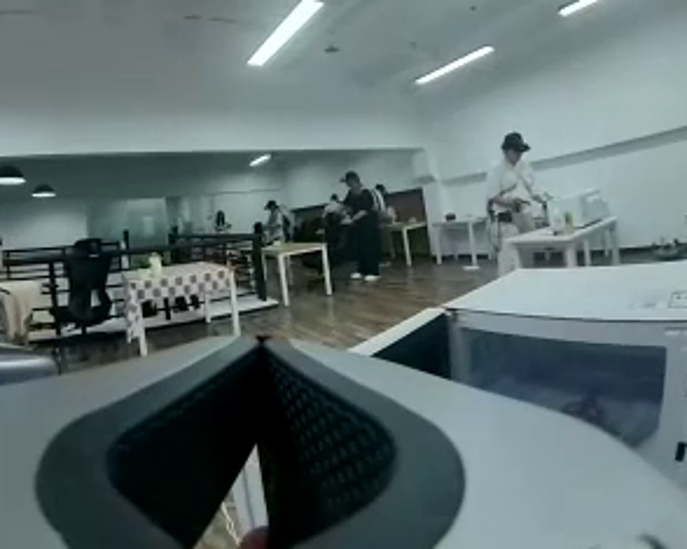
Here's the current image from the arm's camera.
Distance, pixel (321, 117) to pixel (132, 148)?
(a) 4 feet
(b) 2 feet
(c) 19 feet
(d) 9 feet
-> (d) 9 feet
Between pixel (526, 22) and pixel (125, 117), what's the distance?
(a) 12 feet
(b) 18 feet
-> (b) 18 feet
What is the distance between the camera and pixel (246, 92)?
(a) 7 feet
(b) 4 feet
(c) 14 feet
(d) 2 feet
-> (c) 14 feet
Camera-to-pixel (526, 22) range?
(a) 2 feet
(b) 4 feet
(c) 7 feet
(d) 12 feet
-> (d) 12 feet
